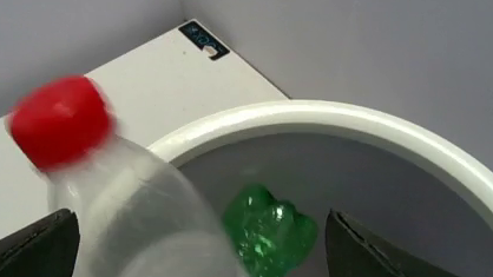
Which way should I jog the tool to line it up with the green bottle at x=270, y=233, left or right?
=> right
Locate the bin with one point.
=> x=457, y=175
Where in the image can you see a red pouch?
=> no red pouch in view
